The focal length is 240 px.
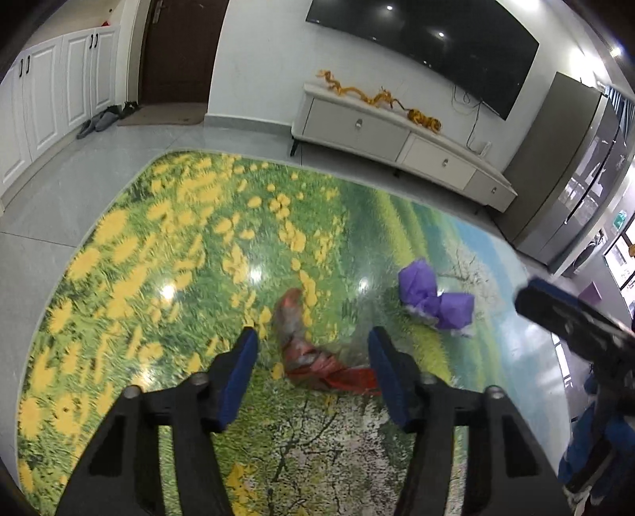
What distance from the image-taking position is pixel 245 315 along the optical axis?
0.481ft

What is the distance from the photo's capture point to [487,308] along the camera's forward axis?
215 millimetres

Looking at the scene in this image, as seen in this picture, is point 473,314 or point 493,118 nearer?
point 473,314

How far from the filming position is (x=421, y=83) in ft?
3.71

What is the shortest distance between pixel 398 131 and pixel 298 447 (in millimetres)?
1461

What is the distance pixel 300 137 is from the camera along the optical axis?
120.5cm

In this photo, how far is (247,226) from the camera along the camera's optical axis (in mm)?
195

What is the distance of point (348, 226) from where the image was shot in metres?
0.23

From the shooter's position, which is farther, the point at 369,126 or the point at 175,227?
the point at 369,126

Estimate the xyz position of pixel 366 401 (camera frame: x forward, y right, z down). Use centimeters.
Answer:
(13.0, 3.2, 8.1)

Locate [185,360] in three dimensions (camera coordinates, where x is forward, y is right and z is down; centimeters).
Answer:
(11.8, -7.3, 5.3)

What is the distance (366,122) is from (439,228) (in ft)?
3.71

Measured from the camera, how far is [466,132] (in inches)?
53.98

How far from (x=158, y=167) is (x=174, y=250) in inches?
5.33

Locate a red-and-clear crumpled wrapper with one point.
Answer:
[313,357]

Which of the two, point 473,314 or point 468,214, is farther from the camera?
point 468,214

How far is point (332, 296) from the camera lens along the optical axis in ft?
0.57

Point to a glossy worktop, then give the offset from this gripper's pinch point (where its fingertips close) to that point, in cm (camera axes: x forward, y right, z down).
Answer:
[166, 246], offset (3.0, -11.1, -5.0)

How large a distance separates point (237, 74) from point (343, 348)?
64.58 inches
